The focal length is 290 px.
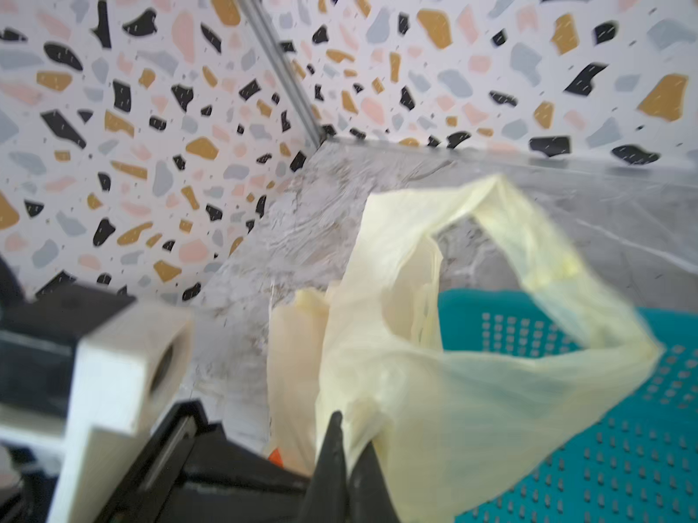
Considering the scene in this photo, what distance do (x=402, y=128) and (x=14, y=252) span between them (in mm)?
698

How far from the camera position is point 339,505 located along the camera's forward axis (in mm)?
61

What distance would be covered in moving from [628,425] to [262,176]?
730mm

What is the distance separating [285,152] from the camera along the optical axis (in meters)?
0.75

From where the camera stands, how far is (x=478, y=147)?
540mm

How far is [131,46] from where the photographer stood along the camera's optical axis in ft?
1.59

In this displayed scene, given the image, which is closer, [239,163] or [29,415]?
[29,415]

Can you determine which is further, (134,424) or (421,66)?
(421,66)

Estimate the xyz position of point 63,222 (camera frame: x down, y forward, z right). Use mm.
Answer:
(-61, 484, -477)

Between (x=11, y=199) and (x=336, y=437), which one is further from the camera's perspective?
(x=11, y=199)

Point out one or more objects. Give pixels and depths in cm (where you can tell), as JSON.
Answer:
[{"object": "loop handle", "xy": [524, 236]}, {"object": "teal perforated basket", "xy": [682, 408], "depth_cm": 24.2}]

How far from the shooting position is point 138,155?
531 millimetres

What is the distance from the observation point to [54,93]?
1.436ft

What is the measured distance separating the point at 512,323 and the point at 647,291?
6.85 inches

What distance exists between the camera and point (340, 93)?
2.084 feet

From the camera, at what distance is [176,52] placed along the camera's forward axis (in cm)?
52.7

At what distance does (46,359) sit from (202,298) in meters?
0.56

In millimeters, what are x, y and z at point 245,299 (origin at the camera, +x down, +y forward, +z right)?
(66, 547, -194)
